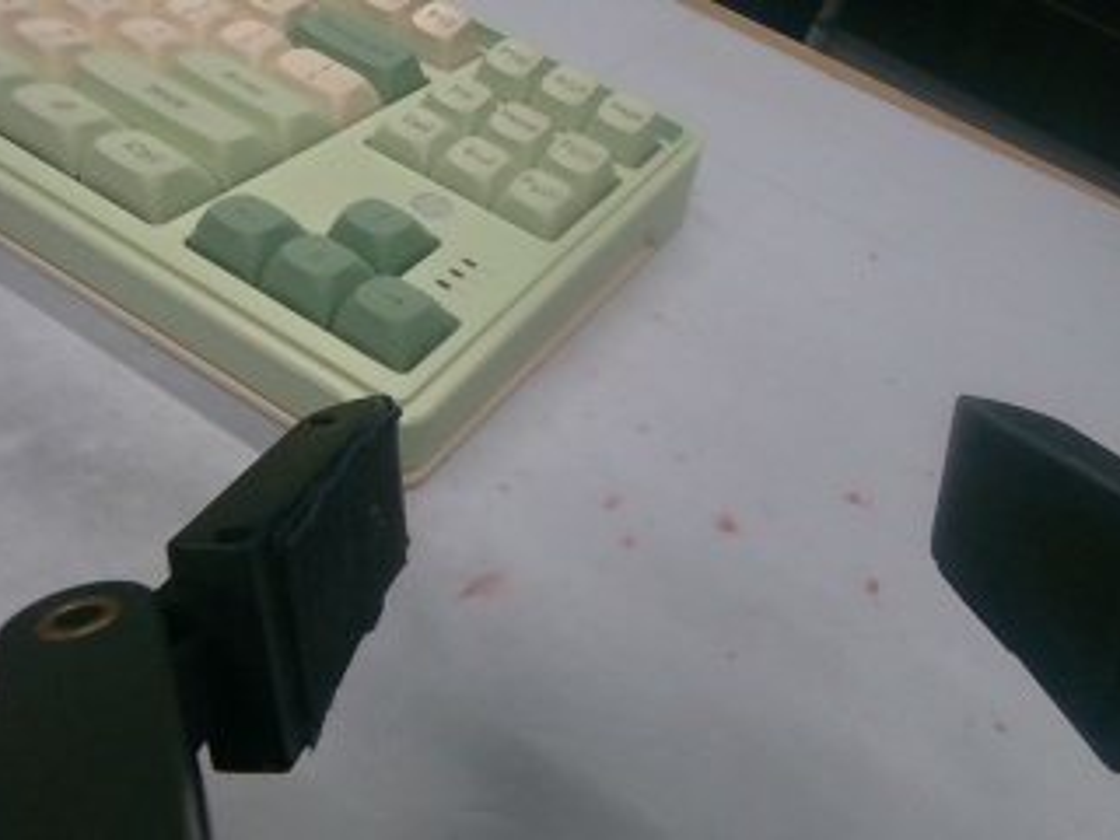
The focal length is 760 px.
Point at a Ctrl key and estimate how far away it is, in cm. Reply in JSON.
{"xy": [141, 173], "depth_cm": 16.0}
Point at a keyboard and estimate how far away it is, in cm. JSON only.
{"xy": [348, 190], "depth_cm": 18.3}
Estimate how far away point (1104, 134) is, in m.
1.35
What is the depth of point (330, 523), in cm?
7.7
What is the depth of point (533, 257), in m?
0.18
